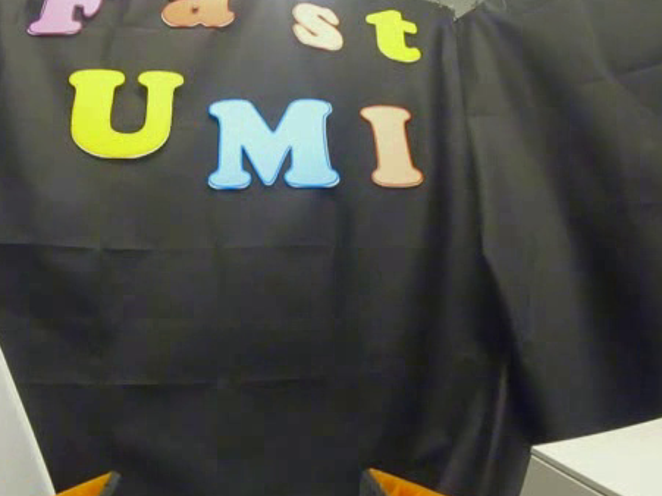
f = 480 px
How far from the camera would you say the surface at <2, 85> is? A rough figure will do.
Answer:
Around 39 in.
Could you estimate how far the black cloth wall seen at <241, 348> is from the camera? A rough figure will do.
Answer:
Somewhere near 46 in.
What's the z-distance of the surface at <247, 143> from the camera? A rough figure will do.
Answer:
The depth is 50 in.
Where along the depth axis is the surface at <524, 413>, counting from the camera? A rough figure will do.
Answer:
44 in, roughly.
What's the camera's distance to the surface at <272, 191>? A rough figure will do.
Answer:
50 in or so.
Tell me the distance from the viewpoint to the surface at <620, 63>. A rough figure will do.
Answer:
Depth: 40 in.
